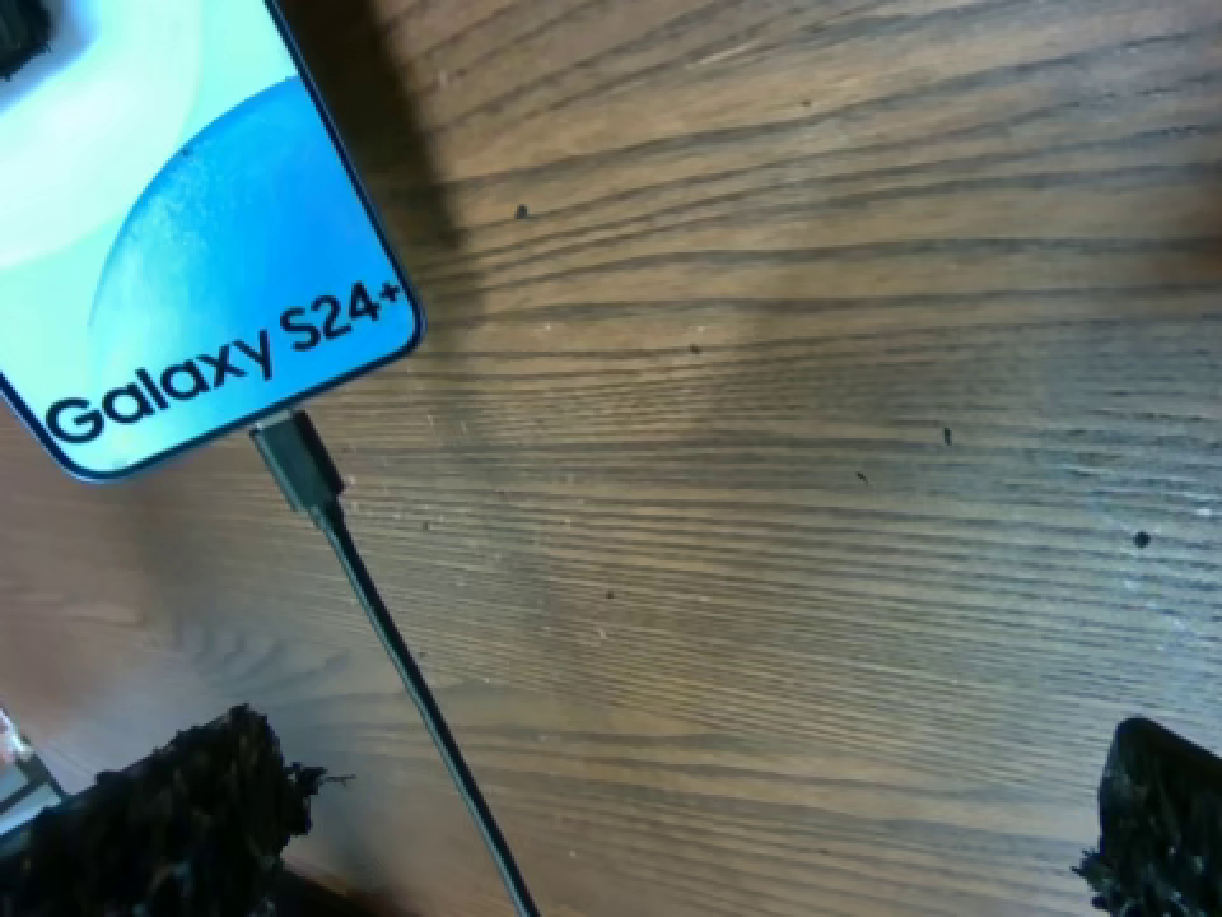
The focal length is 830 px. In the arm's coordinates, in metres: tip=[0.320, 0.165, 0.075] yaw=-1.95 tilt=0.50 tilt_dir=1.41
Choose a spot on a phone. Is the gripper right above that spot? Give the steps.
Phone: at (148, 263)
Going straight down, the gripper lands at: (914, 439)
Error right in the picture ≈ -0.134 m
Error up in the picture ≈ 0.031 m
Picture right, in the arm's axes = (cos(yaw), sin(yaw)) = (cos(-1.95), sin(-1.95)) = (-0.370, -0.929)
Picture up, in the arm's axes = (-sin(yaw), cos(yaw)) = (0.929, -0.370)
Move = error right · picture right + error up · picture up = -0.134 · (-0.370, -0.929) + 0.031 · (0.929, -0.370) = (0.078, 0.113) m
New position = tip + move = (0.320, 0.165) + (0.078, 0.113) = (0.398, 0.278) m
Distance to move = √(0.078² + 0.113²) = 0.137 m
Lined up (within 0.02 m)? 0.137 ≥ 0.02, so no
